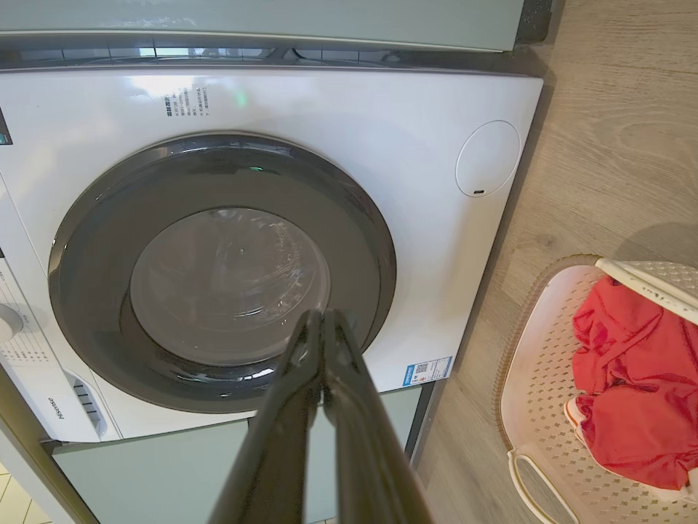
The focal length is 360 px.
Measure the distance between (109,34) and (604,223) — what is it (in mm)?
638

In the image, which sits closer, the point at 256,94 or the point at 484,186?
the point at 256,94

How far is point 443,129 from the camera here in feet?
1.680

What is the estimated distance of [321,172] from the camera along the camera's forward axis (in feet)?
1.456

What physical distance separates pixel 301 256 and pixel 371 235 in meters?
0.118

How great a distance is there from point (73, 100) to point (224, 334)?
39.3 cm

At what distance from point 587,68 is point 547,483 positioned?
1.762 feet

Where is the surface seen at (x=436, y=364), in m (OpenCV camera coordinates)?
(0.185, 0.220, 0.791)

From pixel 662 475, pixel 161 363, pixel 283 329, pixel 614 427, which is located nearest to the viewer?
pixel 662 475

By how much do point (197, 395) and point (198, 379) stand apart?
27 mm

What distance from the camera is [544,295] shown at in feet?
1.390

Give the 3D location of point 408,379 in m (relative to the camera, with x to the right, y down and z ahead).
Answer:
(0.125, 0.254, 0.791)

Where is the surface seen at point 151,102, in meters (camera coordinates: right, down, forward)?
(-0.226, -0.182, 0.387)

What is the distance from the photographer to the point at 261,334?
0.623 m

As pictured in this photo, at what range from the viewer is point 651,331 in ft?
1.246

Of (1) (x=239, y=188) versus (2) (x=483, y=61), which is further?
(2) (x=483, y=61)

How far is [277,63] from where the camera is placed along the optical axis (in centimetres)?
42.3

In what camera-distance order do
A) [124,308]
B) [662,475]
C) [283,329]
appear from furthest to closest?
[283,329]
[124,308]
[662,475]

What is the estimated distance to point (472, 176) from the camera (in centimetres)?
56.5

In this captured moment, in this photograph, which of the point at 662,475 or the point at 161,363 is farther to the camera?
the point at 161,363

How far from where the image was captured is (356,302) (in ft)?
1.930

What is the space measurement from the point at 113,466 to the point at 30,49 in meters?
0.728

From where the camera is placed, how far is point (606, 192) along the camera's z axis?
19.25 inches
